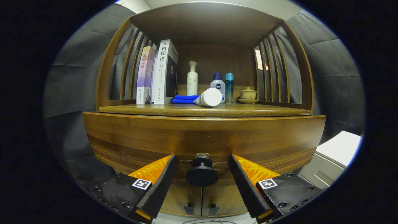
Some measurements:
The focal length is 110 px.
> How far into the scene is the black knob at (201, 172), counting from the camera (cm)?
About 11.2 centimetres.
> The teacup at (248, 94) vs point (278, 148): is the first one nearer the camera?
nope
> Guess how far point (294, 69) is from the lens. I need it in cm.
Depth: 73.2 centimetres.
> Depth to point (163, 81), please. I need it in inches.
Its depth is about 12.7 inches.
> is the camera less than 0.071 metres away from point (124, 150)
nope
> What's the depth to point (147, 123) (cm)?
Around 14.3 centimetres.
